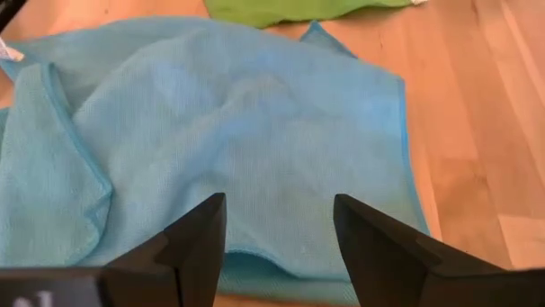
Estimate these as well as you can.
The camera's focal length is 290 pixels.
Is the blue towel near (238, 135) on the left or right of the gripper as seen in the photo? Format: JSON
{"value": "left"}
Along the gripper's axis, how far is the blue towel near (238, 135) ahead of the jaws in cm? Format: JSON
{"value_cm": 13.9}
